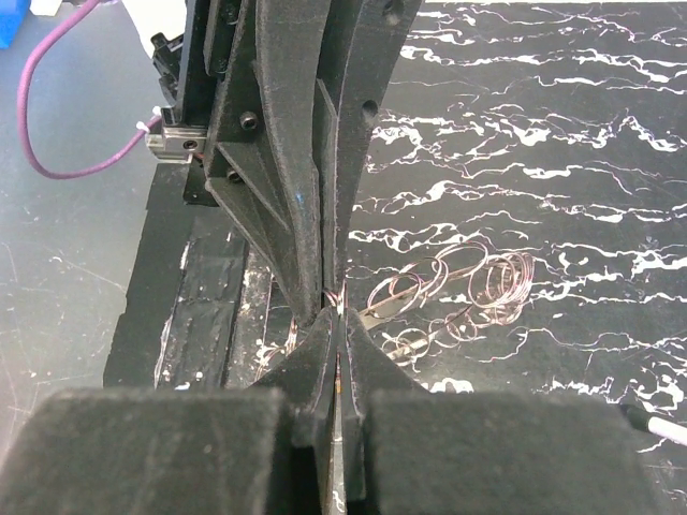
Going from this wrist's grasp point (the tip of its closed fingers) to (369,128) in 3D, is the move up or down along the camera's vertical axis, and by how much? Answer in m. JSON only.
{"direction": "up", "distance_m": 0.068}

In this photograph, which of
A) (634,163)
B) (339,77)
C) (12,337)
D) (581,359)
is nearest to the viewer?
(339,77)

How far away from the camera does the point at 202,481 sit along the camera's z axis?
0.095 feet

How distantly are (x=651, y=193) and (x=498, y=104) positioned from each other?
20.0cm

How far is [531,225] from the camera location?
45.4 centimetres

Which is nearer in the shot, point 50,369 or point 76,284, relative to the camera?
point 50,369

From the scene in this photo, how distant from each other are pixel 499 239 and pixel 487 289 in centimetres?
5.9

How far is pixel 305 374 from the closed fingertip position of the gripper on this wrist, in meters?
0.064

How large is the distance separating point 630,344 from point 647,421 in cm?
7.6

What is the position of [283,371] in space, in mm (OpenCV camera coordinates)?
(-13, 23, 88)

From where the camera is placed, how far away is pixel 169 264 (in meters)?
0.455

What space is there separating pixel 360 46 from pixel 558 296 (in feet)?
1.218

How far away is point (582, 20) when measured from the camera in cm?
57.0

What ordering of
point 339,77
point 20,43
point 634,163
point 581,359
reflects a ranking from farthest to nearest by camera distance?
point 20,43 > point 634,163 > point 581,359 > point 339,77

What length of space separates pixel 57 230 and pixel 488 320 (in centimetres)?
48.6

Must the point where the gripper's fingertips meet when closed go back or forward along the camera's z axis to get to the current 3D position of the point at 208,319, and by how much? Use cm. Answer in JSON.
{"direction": "forward", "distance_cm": 28.3}

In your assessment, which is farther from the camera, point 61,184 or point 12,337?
point 61,184

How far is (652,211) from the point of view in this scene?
0.454 meters

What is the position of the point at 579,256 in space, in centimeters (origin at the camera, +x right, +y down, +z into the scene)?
(24.6, -0.5, 43.7)

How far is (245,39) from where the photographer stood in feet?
0.434

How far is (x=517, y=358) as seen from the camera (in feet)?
1.312

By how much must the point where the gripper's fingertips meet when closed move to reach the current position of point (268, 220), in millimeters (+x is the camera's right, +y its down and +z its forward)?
(-30, -37, 25)

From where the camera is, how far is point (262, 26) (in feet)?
0.389

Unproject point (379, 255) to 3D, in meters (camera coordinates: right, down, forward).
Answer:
(0.037, -0.006, 0.448)

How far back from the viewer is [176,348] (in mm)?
421

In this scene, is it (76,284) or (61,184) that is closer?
(76,284)
